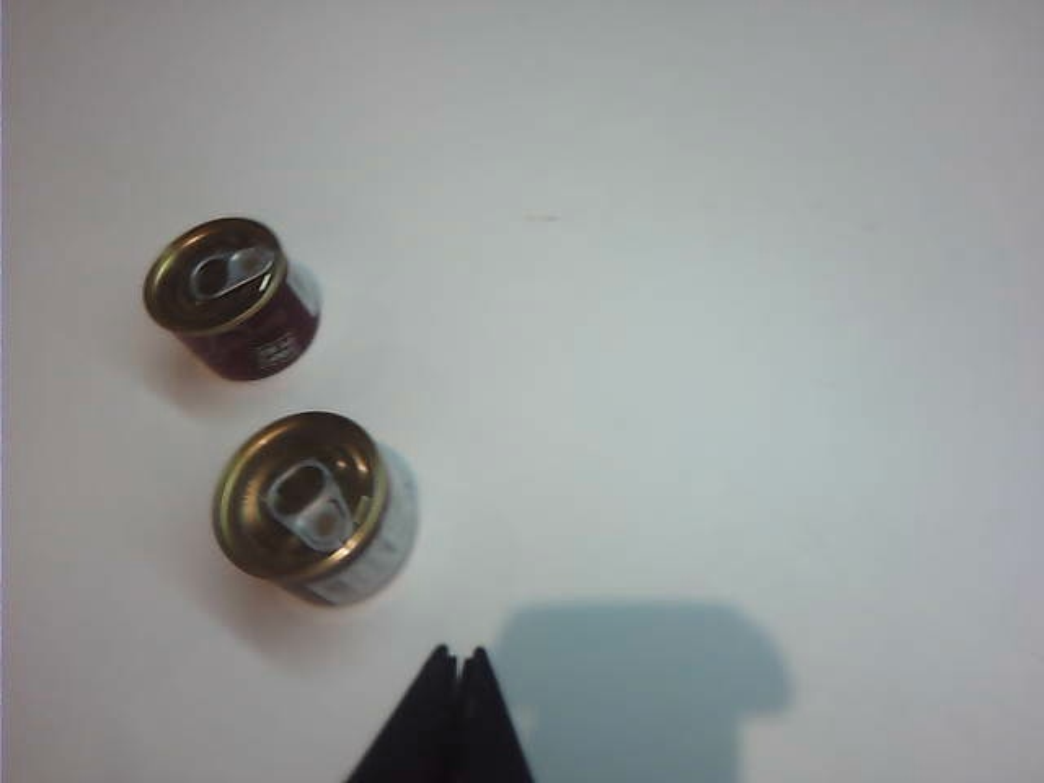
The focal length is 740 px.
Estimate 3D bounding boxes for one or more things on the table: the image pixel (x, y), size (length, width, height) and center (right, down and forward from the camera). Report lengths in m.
small metal can: [312, 506], [0.056, 0.055, 0.037], [-0.064, 0.041, 0.245] m
small metal can: [227, 289], [0.056, 0.052, 0.037], [-0.112, -0.034, 0.297] m

